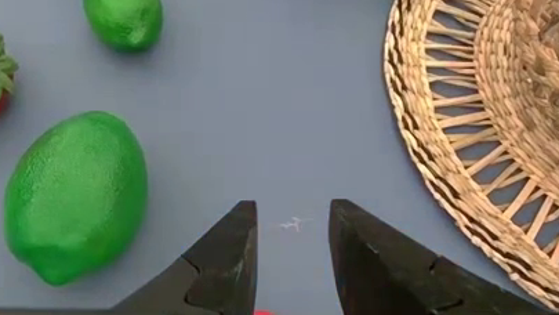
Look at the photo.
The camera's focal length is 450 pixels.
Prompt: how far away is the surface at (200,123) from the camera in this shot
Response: Roughly 286 mm from the viewpoint.

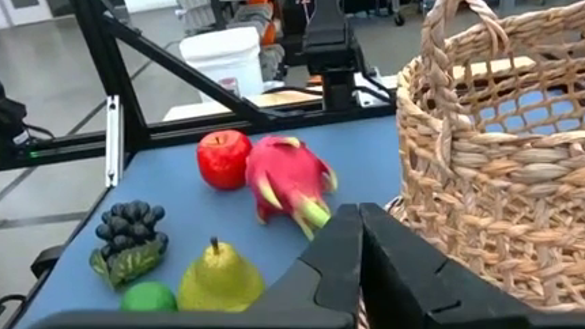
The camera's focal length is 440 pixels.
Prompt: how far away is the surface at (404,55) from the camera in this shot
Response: Roughly 3312 mm from the viewpoint.

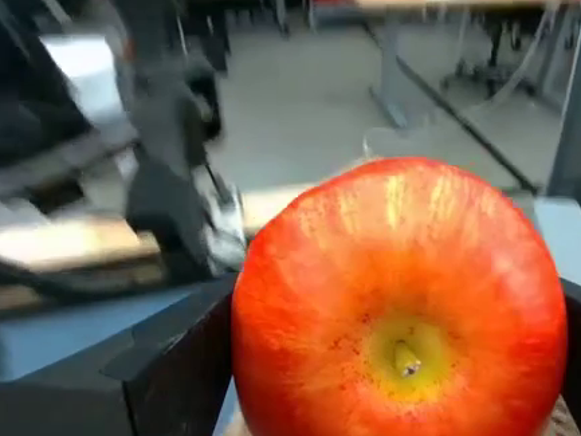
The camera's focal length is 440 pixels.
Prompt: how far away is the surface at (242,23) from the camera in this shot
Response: Roughly 4146 mm from the viewpoint.

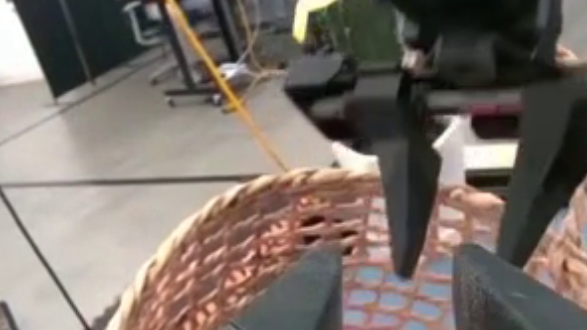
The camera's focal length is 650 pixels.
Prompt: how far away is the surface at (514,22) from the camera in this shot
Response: Roughly 247 mm from the viewpoint.

